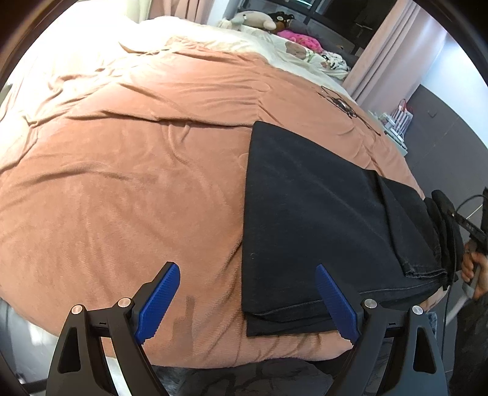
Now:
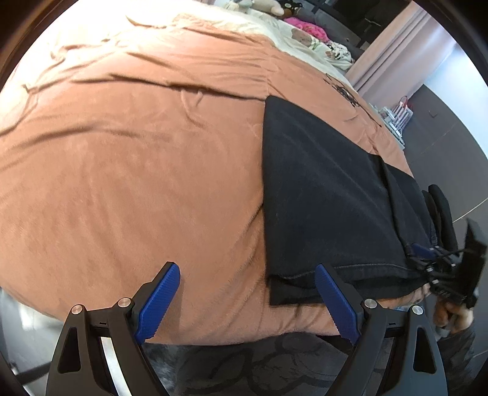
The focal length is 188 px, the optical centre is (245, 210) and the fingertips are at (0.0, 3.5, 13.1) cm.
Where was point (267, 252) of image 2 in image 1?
[242, 289]
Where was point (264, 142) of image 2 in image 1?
[247, 174]
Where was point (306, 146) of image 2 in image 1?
[290, 173]
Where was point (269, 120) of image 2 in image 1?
[253, 149]
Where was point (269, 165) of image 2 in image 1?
[249, 200]
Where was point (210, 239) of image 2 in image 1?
[190, 277]
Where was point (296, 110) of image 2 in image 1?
[282, 134]
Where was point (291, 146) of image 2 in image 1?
[273, 176]
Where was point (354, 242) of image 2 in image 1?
[337, 272]
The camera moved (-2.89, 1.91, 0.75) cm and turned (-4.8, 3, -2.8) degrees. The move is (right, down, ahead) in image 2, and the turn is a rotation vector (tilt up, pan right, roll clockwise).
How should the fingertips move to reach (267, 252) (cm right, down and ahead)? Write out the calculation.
Same point in image 1: (242, 289)
Lens distortion: small
Without the rotation = (242, 289) rotated by (4.8, -3, 2.8) degrees = (229, 271)
Parallax in x = 229 − 267 = -38 px
Pixels from centre = 229 − 245 = -16 px
Depth = (focal length × move right − pixels from centre × move ahead) ÷ parallax = (188 × (-2.89) − (-16) × 0.75) ÷ (-38) = (-543.32 − (-12)) ÷ (-38) = -531.32 ÷ (-38) = 14.0 cm
Right of the camera = (x − centre x) × depth ÷ focal length = (267 − 245) × 14.0 ÷ 188 = 1.6 cm
Down from the camera = (y − centre y) × depth ÷ focal length = (252 − 210) × 14.0 ÷ 188 = 3.1 cm
From the fingertips = (right, down, depth) − fingertips = (1.6, 3.1, 14.0) − (0.0, 3.5, 13.1) = (1.6, -0.4, 0.9) cm
Is that point where the fingertips would close? maybe
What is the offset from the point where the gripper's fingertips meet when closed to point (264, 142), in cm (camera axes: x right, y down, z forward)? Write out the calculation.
Same point in image 1: (247, 174)
Lens distortion: small
Without the rotation = (247, 174) rotated by (4.8, -3, 2.8) degrees = (239, 157)
Parallax in x = 239 − 264 = -25 px
Pixels from centre = 239 − 245 = -6 px
Depth = (focal length × move right − pixels from centre × move ahead) ÷ parallax = (188 × (-2.89) − (-6) × 0.75) ÷ (-25) = (-543.32 − (-4.5)) ÷ (-25) = -538.82 ÷ (-25) = 21.6 cm
Right of the camera ≈ 2.4 cm
Down from the camera ≈ -8.2 cm
From the fingertips = (right, down, depth) − fingertips = (2.4, -8.2, 21.6) − (0.0, 3.5, 13.1) = (2.4, -11.7, 8.5) cm
Is that point where the fingertips would close? no
